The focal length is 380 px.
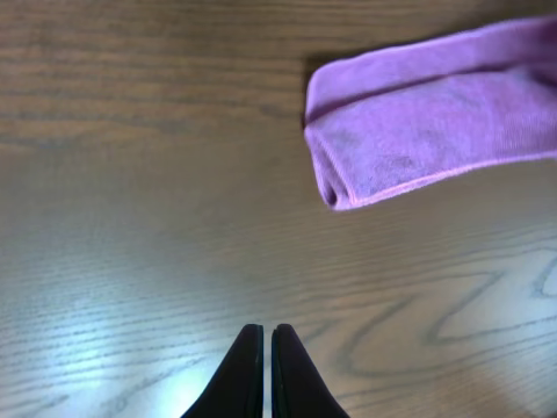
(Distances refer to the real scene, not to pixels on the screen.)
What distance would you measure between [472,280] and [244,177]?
260 millimetres

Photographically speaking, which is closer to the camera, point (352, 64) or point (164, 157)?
point (164, 157)

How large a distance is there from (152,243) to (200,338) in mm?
87

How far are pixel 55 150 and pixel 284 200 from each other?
6.89 inches

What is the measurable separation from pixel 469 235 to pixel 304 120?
0.21 meters

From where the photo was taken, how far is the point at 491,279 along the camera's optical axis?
39.7cm

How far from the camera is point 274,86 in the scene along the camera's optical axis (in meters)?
0.30

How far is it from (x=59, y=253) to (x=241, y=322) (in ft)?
0.49

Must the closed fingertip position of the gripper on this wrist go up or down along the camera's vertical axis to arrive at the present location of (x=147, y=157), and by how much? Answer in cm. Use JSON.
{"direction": "up", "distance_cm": 7.2}

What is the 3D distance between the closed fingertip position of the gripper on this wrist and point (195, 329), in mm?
224

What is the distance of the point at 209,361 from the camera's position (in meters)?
0.31

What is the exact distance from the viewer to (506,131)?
0.32m

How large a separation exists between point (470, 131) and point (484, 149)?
19mm

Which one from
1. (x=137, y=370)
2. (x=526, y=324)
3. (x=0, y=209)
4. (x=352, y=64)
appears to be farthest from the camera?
(x=526, y=324)

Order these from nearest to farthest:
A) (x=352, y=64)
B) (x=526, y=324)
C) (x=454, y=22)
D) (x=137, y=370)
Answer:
(x=137, y=370), (x=352, y=64), (x=454, y=22), (x=526, y=324)

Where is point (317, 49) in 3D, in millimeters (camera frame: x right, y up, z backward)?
(32, 132, -313)

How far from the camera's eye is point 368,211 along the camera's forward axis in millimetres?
342

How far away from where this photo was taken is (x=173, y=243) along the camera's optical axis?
0.29 metres

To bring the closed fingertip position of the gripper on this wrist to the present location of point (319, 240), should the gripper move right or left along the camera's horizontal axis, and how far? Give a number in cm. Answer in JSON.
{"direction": "right", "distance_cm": 4.0}

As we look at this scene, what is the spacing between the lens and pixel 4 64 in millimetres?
242

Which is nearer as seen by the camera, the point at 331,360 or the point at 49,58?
the point at 49,58

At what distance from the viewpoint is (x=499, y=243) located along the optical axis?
396 millimetres

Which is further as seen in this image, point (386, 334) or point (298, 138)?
point (386, 334)

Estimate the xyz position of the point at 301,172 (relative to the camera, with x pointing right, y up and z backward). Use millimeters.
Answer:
(19, 31, -318)

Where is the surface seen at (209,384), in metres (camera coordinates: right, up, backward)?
(-0.012, -0.030, -0.063)

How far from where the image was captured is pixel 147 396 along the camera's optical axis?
11.51 inches

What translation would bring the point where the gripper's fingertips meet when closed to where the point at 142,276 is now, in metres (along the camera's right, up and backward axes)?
(-0.100, -0.018, -0.188)
